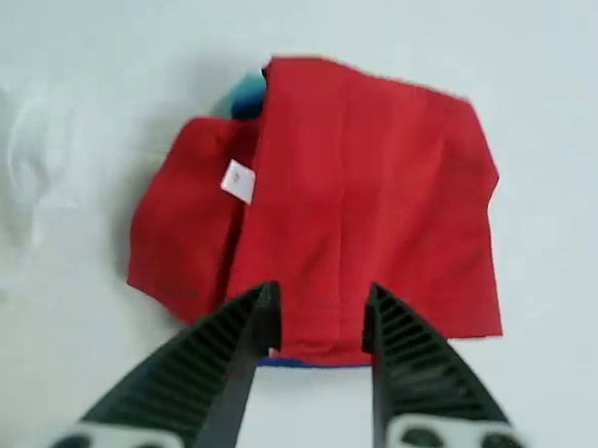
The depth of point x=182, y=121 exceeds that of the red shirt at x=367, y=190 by five centimetres.
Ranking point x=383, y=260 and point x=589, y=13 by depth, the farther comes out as point x=589, y=13.
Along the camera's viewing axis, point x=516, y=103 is thirty-six centimetres out.
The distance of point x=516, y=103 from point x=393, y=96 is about sixteen centimetres.
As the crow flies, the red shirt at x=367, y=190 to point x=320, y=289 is five centimetres.
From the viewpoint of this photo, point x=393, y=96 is twenty-five centimetres away.
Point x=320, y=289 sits twenty-two centimetres from the camera.
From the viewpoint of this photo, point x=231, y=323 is eleven centimetres away.
